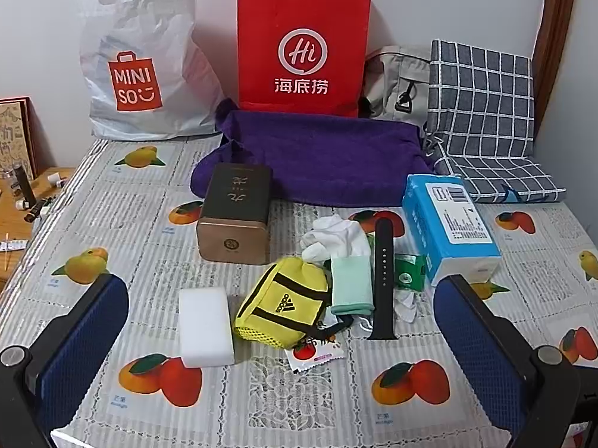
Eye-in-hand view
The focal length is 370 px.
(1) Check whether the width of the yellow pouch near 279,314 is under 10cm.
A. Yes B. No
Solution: A.
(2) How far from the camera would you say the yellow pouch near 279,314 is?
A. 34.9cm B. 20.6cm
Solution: A.
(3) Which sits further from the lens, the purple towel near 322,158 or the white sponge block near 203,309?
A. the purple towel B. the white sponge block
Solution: A.
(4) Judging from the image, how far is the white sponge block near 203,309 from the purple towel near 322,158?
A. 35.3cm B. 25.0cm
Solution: A.
